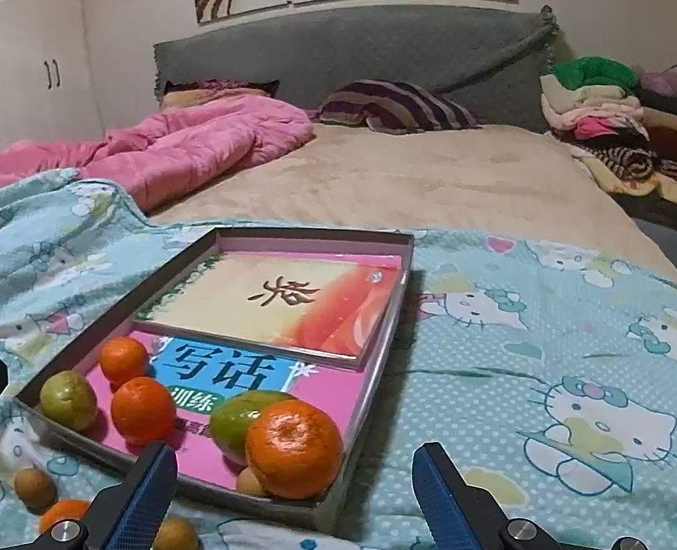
Input: Determine whether pixel <158, 257> is positioned at a distance of less than 10 in from the camera.
Output: no
Input: From where this photo was taken, how far away is pixel <293, 130>, in inches? Leave out the unit.
Output: 47.2
Input: How far is pixel <544, 489> from me, looking through this camera, in inches? Leave out the unit.
Output: 6.2
Input: Estimate depth: pixel <349, 5>. I need it in inches. Leave out the unit.
Output: 73.5
Input: Estimate the camera's range to pixel <359, 84>. I need it in inches. Leave out the unit.
Output: 60.5
Input: Compare the depth of pixel <530, 390> and pixel <233, 298>; which is closer to the camera?
Output: pixel <530, 390>
Input: Could you tell me how far apart pixel <544, 489> and pixel <233, 298> really are, in inches? Leave out the unit.
Output: 11.0
Input: Calculate the distance from pixel <530, 390> to pixel <158, 257>. I need it in inches. Leave out the unit.
Output: 16.7
